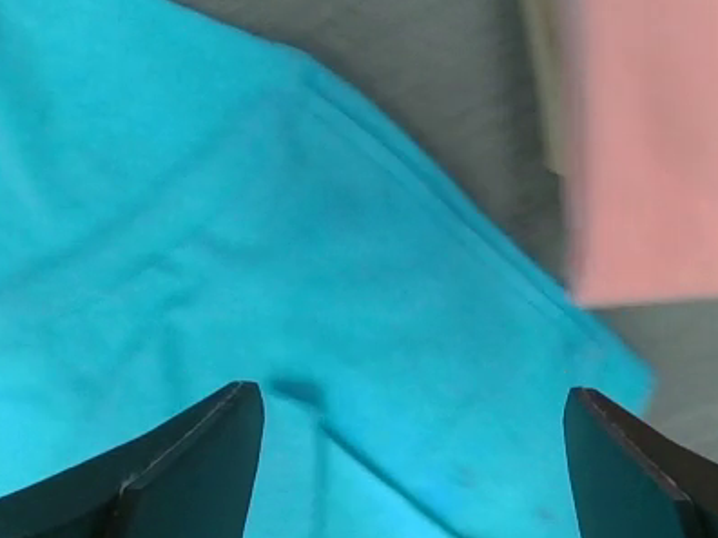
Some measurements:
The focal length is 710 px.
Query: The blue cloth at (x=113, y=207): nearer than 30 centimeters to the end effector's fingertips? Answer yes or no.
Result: Yes
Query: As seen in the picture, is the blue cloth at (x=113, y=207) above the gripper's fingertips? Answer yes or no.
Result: Yes
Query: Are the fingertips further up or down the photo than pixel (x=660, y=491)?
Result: Up
